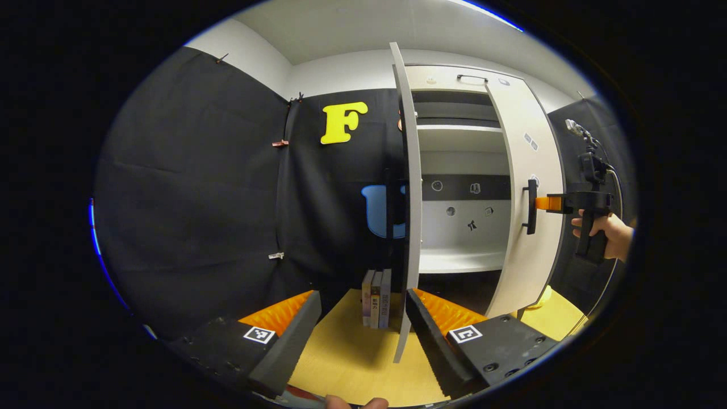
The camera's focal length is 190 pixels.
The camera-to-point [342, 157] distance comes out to 1007 mm.
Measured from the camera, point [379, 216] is 1005 mm away.
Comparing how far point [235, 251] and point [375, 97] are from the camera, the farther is point [375, 97].
